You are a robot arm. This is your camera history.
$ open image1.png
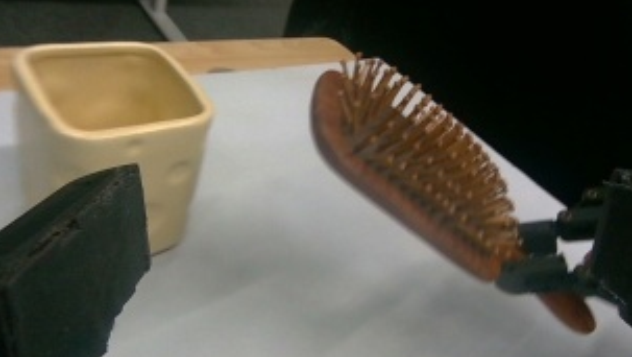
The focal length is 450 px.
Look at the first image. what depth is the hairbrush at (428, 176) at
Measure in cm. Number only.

21.2

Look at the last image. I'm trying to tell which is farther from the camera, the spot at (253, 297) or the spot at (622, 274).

spot at (253, 297)

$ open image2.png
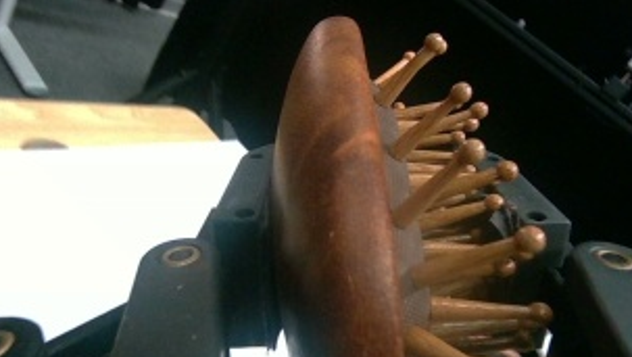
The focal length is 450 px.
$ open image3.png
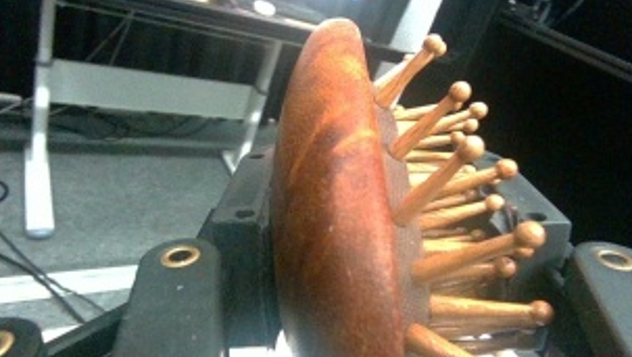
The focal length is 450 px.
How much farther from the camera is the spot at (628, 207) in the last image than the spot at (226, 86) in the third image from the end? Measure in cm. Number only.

59.1

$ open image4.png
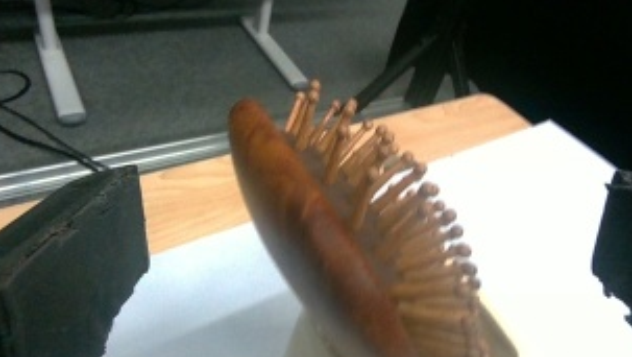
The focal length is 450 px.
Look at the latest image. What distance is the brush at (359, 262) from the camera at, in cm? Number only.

8.3

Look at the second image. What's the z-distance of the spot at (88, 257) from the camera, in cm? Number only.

35.7

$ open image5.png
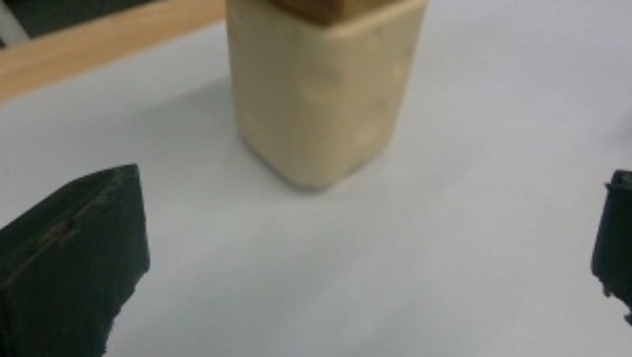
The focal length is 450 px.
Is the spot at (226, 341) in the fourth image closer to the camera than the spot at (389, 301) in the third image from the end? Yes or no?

no

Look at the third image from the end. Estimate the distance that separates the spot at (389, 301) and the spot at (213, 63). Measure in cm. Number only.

194.0

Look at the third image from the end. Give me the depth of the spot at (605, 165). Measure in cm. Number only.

111.3

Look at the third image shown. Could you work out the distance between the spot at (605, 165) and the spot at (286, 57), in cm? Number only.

149.0

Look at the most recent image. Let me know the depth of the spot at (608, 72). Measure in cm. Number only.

38.4

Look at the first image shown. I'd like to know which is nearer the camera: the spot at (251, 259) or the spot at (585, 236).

spot at (585, 236)

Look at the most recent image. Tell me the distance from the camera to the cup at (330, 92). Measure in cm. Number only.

21.4

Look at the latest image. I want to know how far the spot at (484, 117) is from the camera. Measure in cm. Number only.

33.4

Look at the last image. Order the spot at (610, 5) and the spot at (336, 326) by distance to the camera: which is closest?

spot at (336, 326)

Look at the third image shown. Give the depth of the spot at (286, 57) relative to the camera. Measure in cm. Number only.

218.8

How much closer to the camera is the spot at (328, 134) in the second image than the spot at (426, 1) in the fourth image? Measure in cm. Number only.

132.7

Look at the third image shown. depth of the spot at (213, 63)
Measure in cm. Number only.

188.6

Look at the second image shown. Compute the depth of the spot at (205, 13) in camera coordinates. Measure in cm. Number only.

141.0

